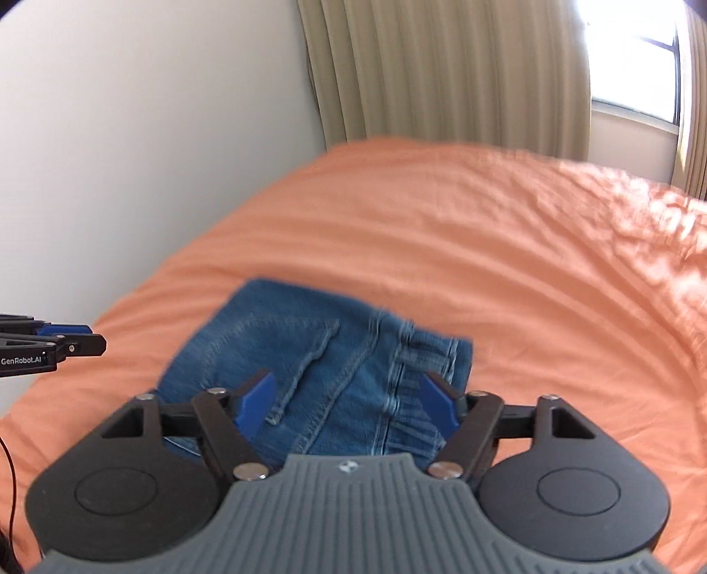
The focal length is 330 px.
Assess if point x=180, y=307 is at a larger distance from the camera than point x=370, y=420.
yep
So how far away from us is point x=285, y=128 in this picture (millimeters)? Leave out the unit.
1446
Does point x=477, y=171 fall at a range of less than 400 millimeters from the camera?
nope
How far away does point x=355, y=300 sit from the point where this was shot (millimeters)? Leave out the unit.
378
